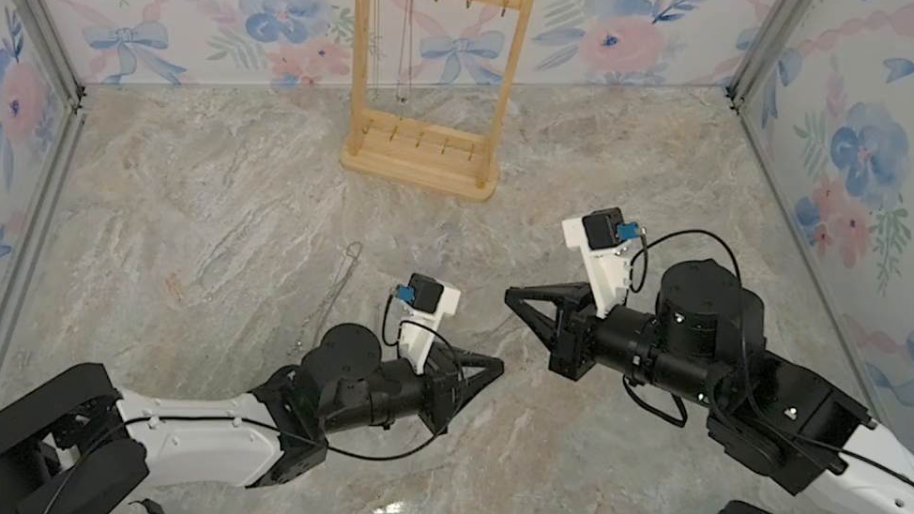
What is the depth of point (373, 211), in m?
1.073
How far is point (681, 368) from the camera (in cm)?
57.6
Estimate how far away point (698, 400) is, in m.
0.576
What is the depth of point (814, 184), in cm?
108.1
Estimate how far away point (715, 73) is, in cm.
125.9
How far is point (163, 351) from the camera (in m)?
0.930
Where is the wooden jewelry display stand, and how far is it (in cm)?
(393, 149), 110.7 cm
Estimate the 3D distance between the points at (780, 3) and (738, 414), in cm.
81.9
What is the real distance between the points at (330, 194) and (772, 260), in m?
0.660
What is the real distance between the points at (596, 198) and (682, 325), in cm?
57.0
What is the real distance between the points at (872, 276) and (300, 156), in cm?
83.3
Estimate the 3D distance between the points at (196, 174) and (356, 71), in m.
0.321
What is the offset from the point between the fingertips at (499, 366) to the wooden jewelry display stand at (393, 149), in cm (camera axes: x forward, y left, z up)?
35.4, 10.0, 23.9
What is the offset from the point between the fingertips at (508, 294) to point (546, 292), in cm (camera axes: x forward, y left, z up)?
-4.4, -2.7, 1.1
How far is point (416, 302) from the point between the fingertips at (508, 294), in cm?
9.4
